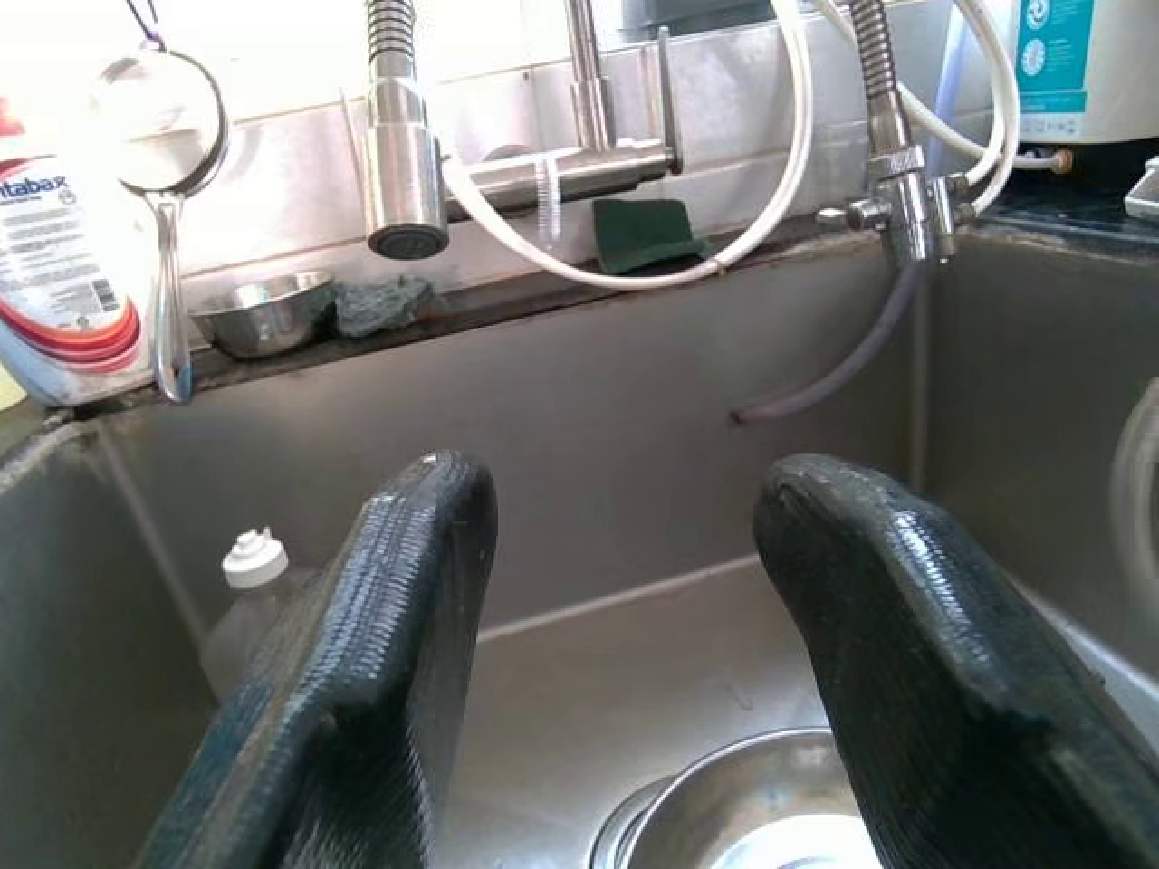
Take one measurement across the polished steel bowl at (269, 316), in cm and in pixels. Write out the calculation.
Actual size: about 7.3 cm
Edge pixels: (203, 333), (331, 301)
Size in the image = sqrt((331 - 203)^2 + (333 - 301)^2) = 132 px
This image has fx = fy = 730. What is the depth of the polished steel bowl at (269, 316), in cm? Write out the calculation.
Distance = focal length * actual size / size in the image = 730 * 7.3 / 132 = 40.4 cm
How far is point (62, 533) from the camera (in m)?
0.35
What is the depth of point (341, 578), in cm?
6.5
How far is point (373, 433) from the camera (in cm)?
43.7
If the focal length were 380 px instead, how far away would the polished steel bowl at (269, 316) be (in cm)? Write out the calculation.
Distance = focal length * actual size / size in the image = 380 * 7.3 / 132 = 21.0 cm
